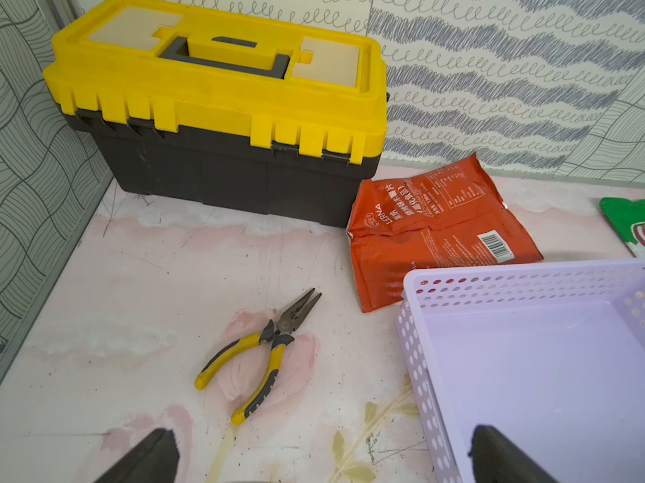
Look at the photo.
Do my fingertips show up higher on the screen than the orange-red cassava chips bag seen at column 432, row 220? Nope.
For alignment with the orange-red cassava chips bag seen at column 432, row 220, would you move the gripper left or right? Right for the orange-red cassava chips bag seen at column 432, row 220.
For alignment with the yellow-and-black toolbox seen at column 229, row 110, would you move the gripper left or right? Left for the yellow-and-black toolbox seen at column 229, row 110.
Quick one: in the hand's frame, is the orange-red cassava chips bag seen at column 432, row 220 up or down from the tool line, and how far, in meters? In gripper coordinates, the vertical correction needed to align with the orange-red cassava chips bag seen at column 432, row 220 is 0.058 meters down.
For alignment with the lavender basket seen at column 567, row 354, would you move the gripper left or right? Right for the lavender basket seen at column 567, row 354.
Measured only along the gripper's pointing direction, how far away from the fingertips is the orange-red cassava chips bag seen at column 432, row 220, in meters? Roughly 0.376 meters ahead of the tips.
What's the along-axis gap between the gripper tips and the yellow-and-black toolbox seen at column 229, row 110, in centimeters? Estimated 28.5 centimeters.
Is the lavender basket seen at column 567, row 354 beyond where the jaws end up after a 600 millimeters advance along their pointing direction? Nope.
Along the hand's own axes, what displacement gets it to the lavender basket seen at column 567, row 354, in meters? Measured from the fingertips in the tool frame, the lavender basket seen at column 567, row 354 lies 0.292 meters right, 0.164 meters down and 0.225 meters forward.
